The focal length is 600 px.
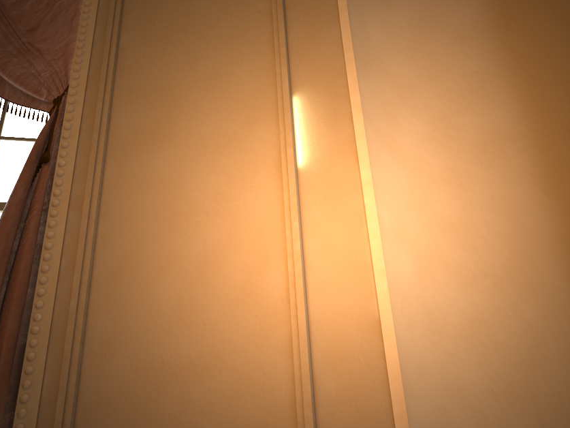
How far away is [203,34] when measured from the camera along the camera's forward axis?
2.19 m

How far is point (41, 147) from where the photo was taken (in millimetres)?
2100

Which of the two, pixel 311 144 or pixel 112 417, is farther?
pixel 311 144

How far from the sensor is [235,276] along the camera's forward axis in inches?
64.8

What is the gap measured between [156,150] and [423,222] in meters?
0.89

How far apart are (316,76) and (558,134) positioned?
77cm

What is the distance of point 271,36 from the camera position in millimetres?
2047

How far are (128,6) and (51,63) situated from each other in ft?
1.20

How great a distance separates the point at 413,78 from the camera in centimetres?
202

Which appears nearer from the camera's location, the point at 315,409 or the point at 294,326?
the point at 315,409

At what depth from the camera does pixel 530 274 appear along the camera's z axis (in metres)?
1.65

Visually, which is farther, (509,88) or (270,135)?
(509,88)

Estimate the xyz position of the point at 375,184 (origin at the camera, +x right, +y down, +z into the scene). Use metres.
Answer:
(0.24, -0.08, 1.60)

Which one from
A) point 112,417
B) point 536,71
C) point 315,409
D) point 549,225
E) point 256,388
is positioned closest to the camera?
point 315,409

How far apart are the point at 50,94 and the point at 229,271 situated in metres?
1.09

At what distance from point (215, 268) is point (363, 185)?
1.54 ft

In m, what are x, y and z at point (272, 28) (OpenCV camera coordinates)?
(-0.04, -0.62, 2.06)

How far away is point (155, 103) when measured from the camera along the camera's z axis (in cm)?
210

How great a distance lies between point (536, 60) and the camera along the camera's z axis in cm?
198

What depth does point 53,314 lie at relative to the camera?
178 cm

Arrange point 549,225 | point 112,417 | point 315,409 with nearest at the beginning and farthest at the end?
point 315,409
point 112,417
point 549,225

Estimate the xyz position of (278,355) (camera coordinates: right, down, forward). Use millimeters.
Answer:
(-16, 348, 1482)

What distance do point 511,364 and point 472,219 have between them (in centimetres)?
44
